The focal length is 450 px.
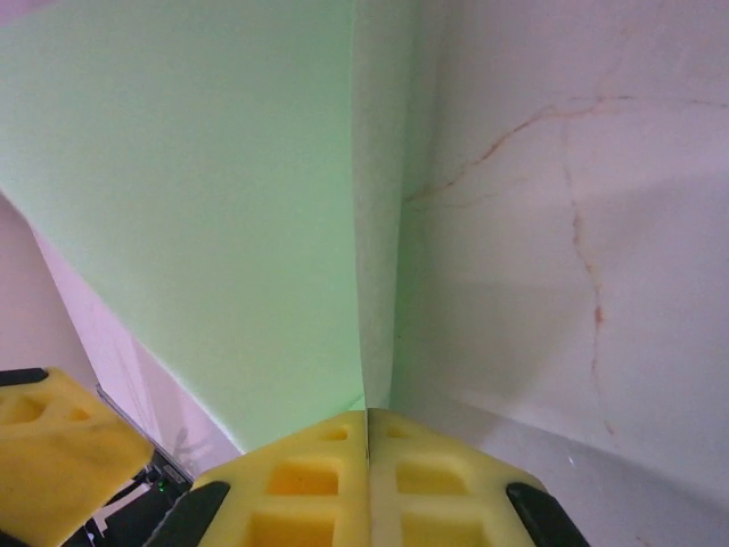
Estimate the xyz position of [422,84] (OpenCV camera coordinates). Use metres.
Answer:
(0.011, -0.036, 0.084)

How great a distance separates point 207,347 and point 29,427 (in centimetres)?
7.5

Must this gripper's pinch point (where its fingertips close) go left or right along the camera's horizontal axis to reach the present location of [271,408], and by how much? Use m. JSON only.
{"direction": "left", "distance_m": 0.036}

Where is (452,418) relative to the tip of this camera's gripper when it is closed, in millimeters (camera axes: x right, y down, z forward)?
(22, 3, 19)

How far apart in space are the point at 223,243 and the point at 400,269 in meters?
0.070

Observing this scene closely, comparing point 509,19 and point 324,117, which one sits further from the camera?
point 324,117

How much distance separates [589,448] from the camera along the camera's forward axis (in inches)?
3.43

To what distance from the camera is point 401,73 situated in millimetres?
84

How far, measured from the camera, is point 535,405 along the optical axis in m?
0.093

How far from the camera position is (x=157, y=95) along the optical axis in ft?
0.472

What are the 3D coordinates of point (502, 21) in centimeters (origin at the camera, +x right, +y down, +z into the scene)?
(2.2, -4.0, 7.0)

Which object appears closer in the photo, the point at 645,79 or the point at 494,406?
the point at 645,79

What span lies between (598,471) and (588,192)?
0.056m

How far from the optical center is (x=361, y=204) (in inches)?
3.89

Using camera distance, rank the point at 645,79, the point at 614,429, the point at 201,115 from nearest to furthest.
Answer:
the point at 645,79, the point at 614,429, the point at 201,115

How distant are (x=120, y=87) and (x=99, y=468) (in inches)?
5.00

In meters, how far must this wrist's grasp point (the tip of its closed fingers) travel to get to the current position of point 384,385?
0.023

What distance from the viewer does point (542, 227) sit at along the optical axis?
7.8 cm

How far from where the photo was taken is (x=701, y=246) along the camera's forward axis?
62 mm

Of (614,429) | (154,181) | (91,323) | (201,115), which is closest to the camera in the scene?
(614,429)

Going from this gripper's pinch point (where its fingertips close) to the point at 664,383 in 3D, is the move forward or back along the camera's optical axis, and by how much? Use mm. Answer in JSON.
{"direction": "back", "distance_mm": 22}

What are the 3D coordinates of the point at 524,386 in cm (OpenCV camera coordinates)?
(3.4, 2.4, 9.3)

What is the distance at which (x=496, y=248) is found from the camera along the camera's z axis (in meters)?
0.086

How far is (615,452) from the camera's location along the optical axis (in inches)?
3.28

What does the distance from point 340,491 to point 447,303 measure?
0.163 feet

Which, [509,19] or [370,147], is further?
[370,147]
